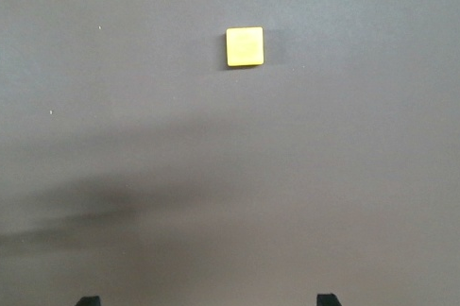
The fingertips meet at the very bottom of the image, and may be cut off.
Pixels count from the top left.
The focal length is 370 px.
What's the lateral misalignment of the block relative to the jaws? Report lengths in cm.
That's 3.0 cm right.
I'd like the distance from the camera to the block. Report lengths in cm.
I'd estimate 51.2 cm.
